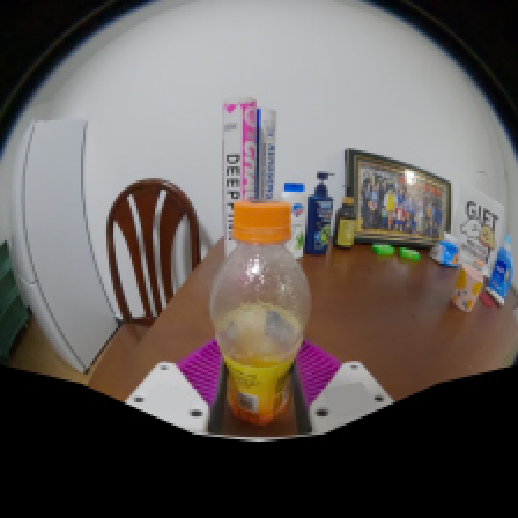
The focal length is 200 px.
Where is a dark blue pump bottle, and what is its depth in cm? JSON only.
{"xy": [320, 204], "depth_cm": 52.7}
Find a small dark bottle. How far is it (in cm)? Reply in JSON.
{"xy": [345, 216], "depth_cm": 59.2}
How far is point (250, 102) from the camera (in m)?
0.306
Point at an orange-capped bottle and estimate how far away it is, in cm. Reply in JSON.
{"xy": [260, 297], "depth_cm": 9.6}
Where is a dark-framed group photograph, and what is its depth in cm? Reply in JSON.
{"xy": [396, 202], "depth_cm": 64.7}
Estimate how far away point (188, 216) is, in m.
0.657
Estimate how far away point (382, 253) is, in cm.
60.1
